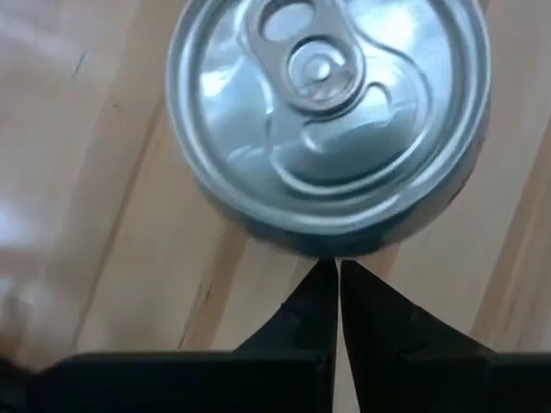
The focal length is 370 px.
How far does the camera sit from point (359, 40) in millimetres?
61

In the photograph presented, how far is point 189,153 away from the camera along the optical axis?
0.211 ft

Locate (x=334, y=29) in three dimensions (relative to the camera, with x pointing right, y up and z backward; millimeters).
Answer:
(10, 29, -61)

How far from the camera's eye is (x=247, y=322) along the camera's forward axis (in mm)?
189

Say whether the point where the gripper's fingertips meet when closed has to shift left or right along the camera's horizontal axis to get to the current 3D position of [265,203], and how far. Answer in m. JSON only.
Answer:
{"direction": "left", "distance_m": 0.020}

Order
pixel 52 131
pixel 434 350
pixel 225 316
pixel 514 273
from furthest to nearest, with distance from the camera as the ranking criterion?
pixel 52 131 → pixel 225 316 → pixel 514 273 → pixel 434 350

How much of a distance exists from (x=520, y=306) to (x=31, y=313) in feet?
0.831

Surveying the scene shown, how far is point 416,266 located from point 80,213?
0.178 m

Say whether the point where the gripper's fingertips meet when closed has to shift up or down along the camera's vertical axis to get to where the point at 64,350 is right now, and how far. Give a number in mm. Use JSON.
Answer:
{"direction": "down", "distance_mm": 59}

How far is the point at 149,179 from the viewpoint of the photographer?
20.2cm

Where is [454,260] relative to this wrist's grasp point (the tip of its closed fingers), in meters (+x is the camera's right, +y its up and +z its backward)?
(0.065, -0.006, -0.060)

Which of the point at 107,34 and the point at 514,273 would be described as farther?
the point at 107,34

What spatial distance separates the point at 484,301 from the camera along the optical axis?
0.541 feet

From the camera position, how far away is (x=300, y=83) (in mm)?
61

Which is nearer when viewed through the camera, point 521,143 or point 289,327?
point 289,327

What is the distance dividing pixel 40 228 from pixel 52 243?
0.011 meters

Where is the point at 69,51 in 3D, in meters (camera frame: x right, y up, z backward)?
(-0.113, 0.086, -0.214)

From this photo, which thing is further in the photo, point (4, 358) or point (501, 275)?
point (4, 358)

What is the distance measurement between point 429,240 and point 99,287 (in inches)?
6.82

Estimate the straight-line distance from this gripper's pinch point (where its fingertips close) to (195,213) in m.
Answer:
0.107

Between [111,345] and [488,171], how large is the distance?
211 mm

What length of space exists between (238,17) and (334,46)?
0.69 inches

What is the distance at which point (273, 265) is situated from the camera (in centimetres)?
18.7

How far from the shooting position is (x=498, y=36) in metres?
0.166

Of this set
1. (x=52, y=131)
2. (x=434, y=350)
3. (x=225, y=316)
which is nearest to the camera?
(x=434, y=350)

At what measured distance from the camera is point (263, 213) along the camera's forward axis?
0.061 metres

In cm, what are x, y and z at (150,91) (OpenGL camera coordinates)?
(-6.6, 6.1, -20.3)
